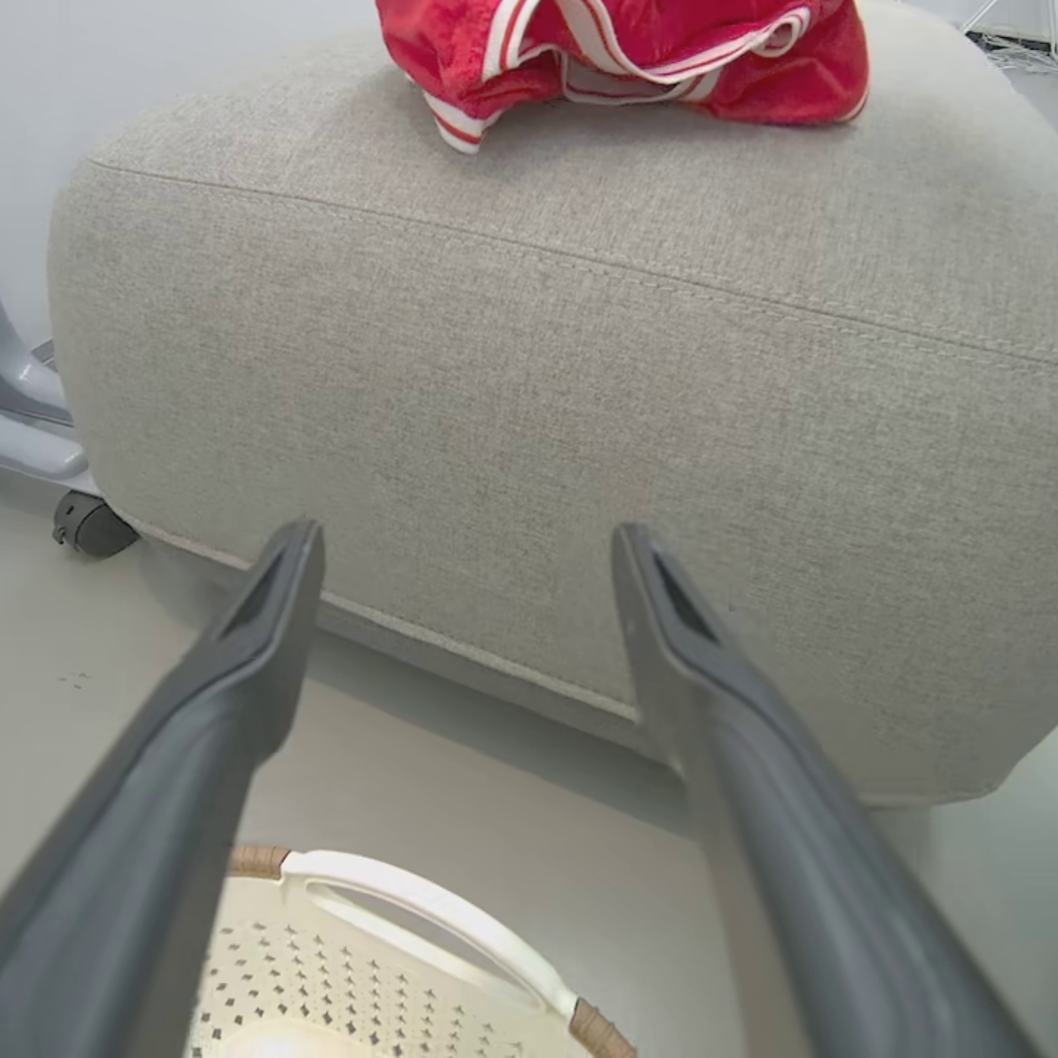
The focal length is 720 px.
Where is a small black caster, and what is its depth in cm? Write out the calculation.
Pixel: (90, 526)
Endpoints: (57, 510), (130, 544)
Size in pixels = √((130 − 57)² + (544 − 510)²) = 81 px
True size ≈ 6.1 cm
Distance from the camera = focal length × true size / size in pixels = 720 × 6.1 / 81 = 54.2 cm
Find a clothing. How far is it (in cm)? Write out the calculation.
Pixel: (757, 60)
Endpoints: (409, 76), (867, 76)
Size in pixels = 867 − 409 = 458 px
True size ≈ 19.4 cm
Distance from the camera = focal length × true size / size in pixels = 720 × 19.4 / 458 = 30.5 cm
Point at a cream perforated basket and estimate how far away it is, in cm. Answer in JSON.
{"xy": [325, 986], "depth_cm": 31.5}
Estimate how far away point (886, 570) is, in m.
0.262
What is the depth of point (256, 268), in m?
0.316
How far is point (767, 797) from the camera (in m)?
0.066
